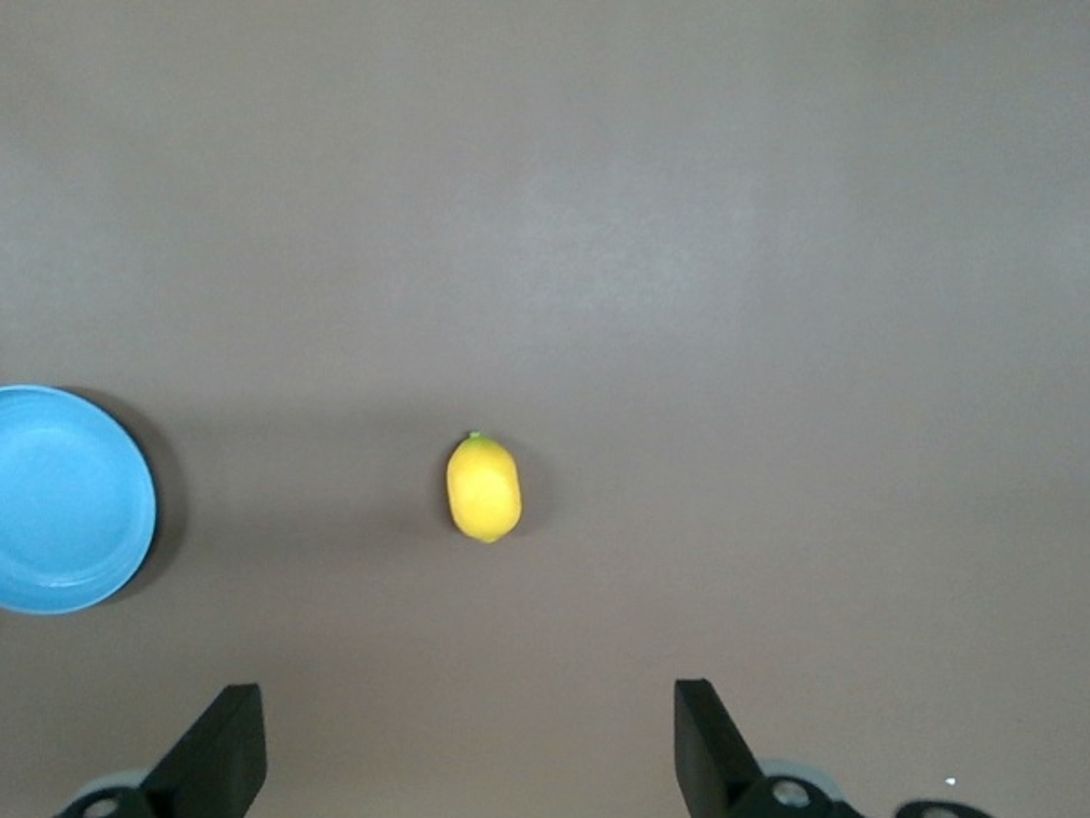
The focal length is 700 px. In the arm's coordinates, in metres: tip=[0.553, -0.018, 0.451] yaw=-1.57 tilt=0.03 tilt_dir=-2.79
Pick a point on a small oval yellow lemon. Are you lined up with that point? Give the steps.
Small oval yellow lemon: at (482, 468)
Going straight down, the gripper lands at: (493, 429)
Error right in the image: about -0.009 m
Error up in the image: about -0.024 m
Image right, in the arm's axes = (cos(yaw), sin(yaw)) = (cos(-1.57), sin(-1.57)) = (0.001, -1.000)
Image up, in the arm's axes = (-sin(yaw), cos(yaw)) = (1.000, 0.001)
Move = error right * image right + error up * image up = -0.009 * (0.001, -1.000) + (-0.024) * (1.000, 0.001) = (-0.024, 0.009) m
Goal = tip + move = (0.553, -0.018) + (-0.024, 0.009) = (0.529, -0.009) m
Distance to move = sqrt((-0.024)^2 + 0.009^2) = 0.026 m
Lined up (within 0.02 m)? 0.026 >= 0.02, so no
